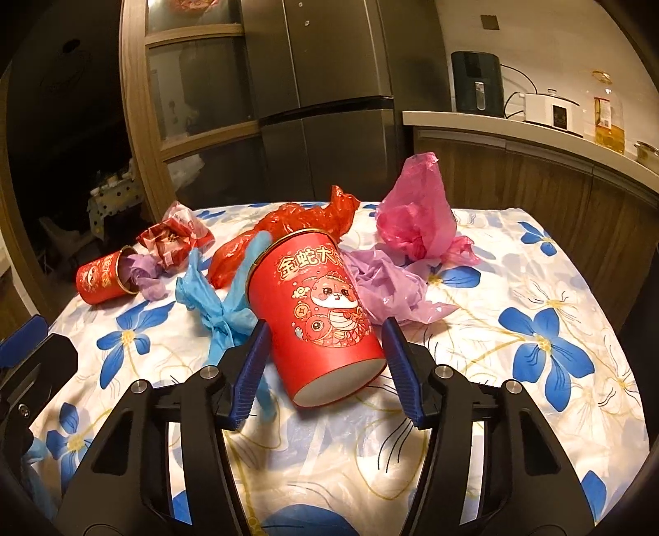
> Camera-to-flowered tablecloth seen at (514, 371) range, in millimetres?
116 millimeters from the camera.
> what depth is the pink bag seen at (416, 205) at
Answer in millimetres.
Maybe 194 millimeters.
> Report the depth value at the red paper cup seen at (317, 313). Answer in millimetres.
It's 114 millimeters away.
> What distance is there between point (327, 439) and the flowered tablecloth seen at (514, 371), in millimetres?
Close to 123 millimeters.
> What's the camera depth reading for point (327, 439), in millimetres?
It's roughly 108 millimeters from the lens.
